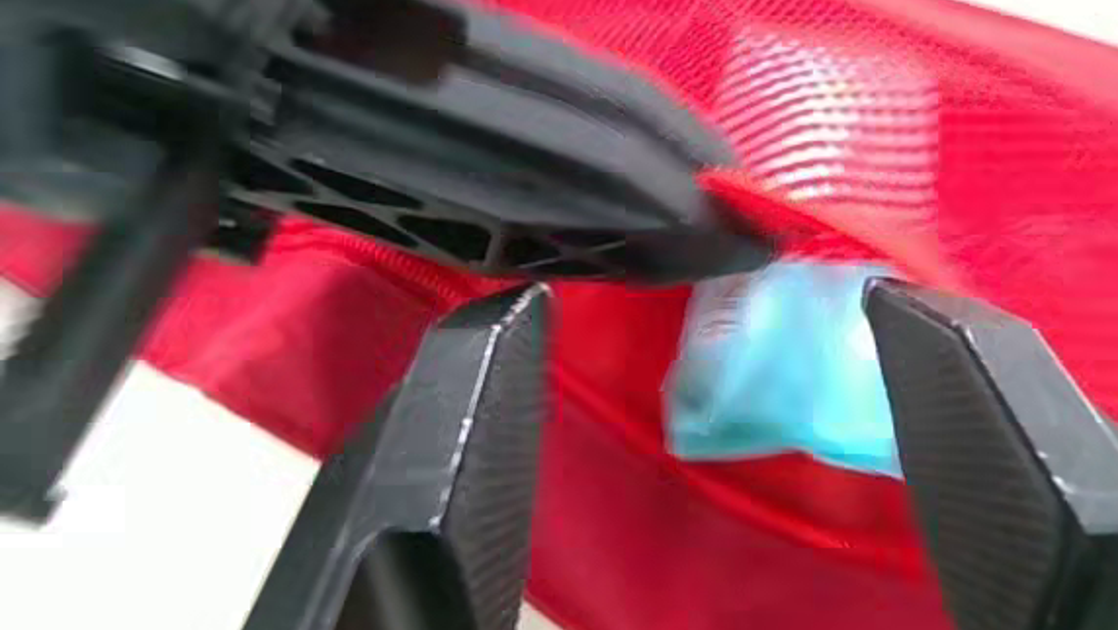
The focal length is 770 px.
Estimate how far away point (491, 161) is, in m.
0.10
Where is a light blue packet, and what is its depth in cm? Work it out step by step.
Position in the image: (782, 376)
Edge pixels: (781, 452), (788, 261)
Span in pixels = sqrt((788 - 781)**2 + (452 - 261)**2) = 191 px
Actual span ~ 3.3 cm
Distance = focal length * actual span / span in pixels = 770 * 3.3 / 191 = 13.3 cm
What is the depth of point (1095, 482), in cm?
6.0
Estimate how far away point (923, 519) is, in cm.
8.0
